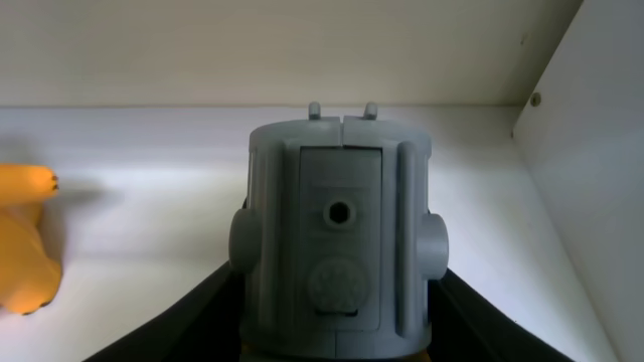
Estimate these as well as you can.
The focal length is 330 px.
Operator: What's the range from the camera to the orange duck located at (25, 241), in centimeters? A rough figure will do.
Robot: Maybe 14 cm.
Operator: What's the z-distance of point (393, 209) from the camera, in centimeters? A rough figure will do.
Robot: About 8 cm from the camera.
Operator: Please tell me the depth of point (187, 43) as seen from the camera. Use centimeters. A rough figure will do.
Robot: It's roughly 20 cm from the lens.
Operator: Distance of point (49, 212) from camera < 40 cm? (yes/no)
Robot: Yes
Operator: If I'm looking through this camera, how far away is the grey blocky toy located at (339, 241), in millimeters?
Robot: I'd estimate 76 mm.
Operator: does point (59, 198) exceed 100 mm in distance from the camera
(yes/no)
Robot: Yes
